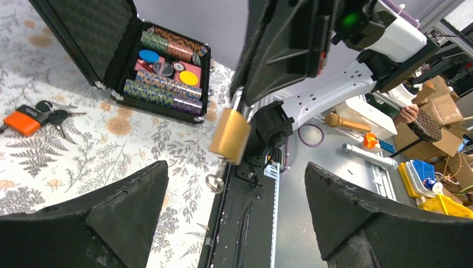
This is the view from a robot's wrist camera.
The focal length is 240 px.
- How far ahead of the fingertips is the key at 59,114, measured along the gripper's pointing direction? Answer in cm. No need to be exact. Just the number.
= 23
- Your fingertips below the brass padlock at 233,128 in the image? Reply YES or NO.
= YES
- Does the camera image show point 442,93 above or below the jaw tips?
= above
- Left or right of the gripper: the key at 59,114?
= left
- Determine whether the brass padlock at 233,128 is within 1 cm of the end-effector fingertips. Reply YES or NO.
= NO
